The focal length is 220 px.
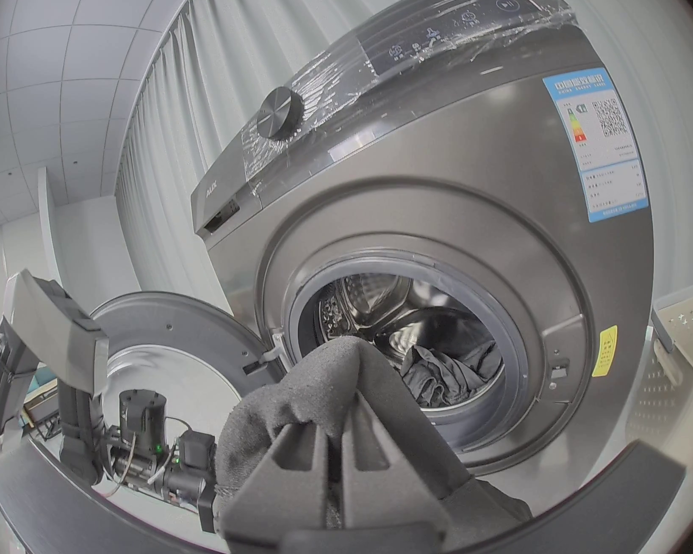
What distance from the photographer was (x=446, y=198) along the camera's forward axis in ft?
0.557

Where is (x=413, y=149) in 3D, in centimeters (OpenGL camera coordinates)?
(5.6, 10.4, -16.1)

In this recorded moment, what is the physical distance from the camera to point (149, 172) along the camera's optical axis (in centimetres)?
150.8

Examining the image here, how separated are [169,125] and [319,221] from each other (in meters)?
1.894

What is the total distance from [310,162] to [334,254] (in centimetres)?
10.5

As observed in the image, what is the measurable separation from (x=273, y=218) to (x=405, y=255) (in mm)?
167

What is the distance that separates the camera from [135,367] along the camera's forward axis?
9.84 inches

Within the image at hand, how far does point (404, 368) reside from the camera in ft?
1.472

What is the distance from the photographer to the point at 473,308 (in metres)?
0.188

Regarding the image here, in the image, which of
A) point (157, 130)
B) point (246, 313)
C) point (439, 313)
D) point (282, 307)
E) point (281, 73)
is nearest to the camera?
point (282, 307)

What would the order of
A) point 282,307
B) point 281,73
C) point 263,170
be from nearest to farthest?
point 263,170
point 282,307
point 281,73

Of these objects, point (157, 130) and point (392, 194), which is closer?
point (392, 194)

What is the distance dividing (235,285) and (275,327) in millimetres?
105

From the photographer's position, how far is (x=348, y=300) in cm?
64.5

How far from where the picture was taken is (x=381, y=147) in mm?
172

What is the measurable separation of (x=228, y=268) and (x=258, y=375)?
0.193 metres

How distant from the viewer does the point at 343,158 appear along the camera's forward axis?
7.53 inches

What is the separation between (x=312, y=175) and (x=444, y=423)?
0.416m

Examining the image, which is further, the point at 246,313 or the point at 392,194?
the point at 246,313

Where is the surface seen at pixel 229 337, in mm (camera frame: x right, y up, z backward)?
(-183, -97, -315)

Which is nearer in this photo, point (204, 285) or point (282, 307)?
point (282, 307)

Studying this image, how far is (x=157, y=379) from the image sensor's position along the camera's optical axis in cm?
26.7

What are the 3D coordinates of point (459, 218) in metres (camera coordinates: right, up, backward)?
(0.096, 0.049, -0.172)
